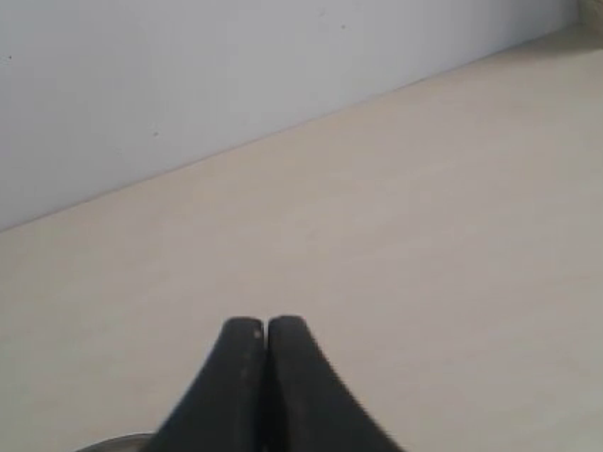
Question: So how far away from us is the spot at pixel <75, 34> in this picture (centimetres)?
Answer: 61.4 cm

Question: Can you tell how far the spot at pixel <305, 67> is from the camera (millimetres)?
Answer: 667 mm

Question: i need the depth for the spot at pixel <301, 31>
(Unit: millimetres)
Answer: 646 mm

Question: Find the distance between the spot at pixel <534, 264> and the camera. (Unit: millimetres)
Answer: 438 mm

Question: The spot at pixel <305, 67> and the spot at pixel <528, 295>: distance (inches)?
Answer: 13.3 in

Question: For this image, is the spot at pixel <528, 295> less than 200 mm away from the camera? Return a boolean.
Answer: false

